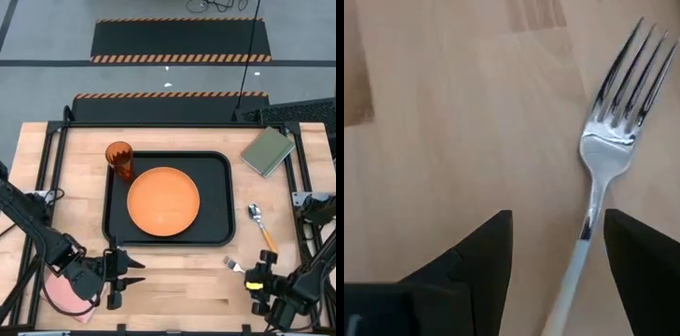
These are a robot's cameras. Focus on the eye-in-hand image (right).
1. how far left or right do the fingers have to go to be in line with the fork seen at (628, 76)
right: 4.1 cm
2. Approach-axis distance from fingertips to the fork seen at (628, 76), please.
about 6.8 cm
